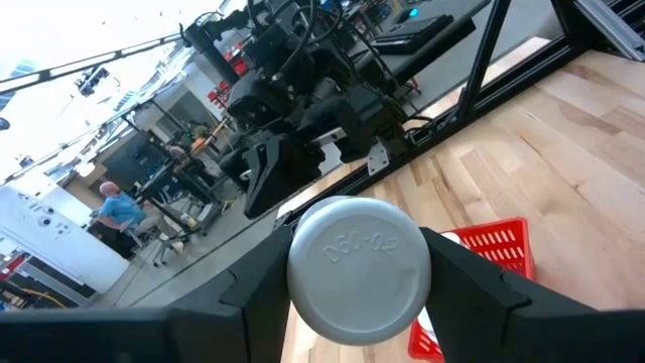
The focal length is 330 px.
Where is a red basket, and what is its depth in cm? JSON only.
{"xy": [496, 240], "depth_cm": 36.8}
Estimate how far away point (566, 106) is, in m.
0.495
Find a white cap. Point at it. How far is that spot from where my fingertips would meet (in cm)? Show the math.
Where the fingertips would meet: at (355, 241), depth ≈ 11.0 cm
White cap: at (359, 253), depth ≈ 8.6 cm
Ahead = object depth - fingertip depth = 8.6 - 11.0 = -2.4 cm
Right of the fingertips ≈ -0.1 cm
Down from the fingertips ≈ -0.1 cm
Straight-line distance = √(ahead² + right² + down²) = √((-2.4)² + (-0.1)² + (-0.1)²) = 2.4 cm
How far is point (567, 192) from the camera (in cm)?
39.2
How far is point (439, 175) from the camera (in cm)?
58.0
